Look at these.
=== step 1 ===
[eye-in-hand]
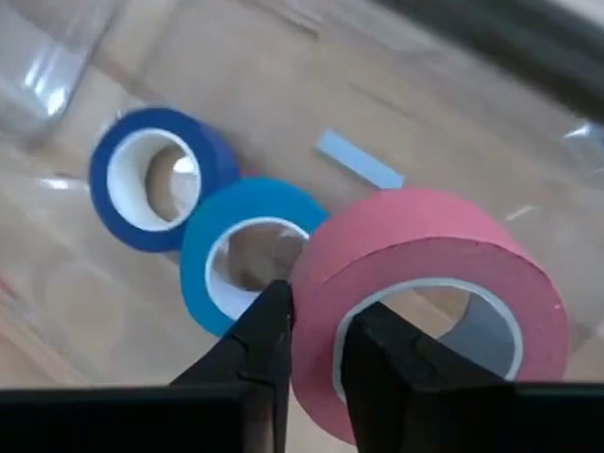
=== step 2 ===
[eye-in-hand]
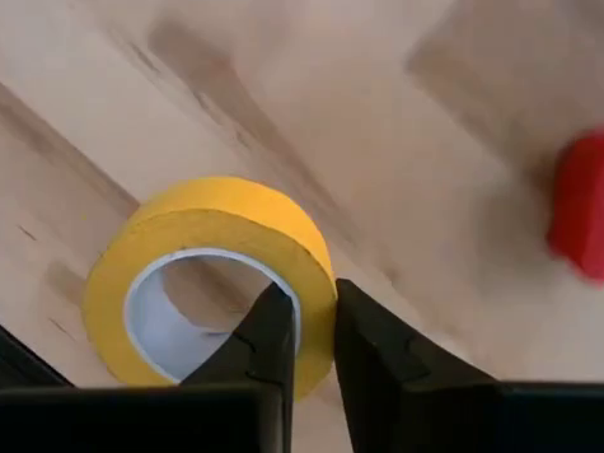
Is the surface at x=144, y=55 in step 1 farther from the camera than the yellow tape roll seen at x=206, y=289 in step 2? yes
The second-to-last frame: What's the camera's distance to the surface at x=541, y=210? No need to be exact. about 7 inches
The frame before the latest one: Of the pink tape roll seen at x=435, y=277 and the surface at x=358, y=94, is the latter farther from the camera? yes
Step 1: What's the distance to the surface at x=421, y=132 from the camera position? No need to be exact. about 7 inches
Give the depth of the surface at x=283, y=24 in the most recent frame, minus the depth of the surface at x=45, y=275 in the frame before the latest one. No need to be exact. -4 inches
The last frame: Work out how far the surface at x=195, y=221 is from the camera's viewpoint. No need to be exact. about 4 inches
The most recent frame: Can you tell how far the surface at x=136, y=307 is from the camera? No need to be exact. about 4 inches
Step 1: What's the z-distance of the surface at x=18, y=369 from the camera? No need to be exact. about 8 inches
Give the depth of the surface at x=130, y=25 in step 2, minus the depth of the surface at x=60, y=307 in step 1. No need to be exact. -3 inches
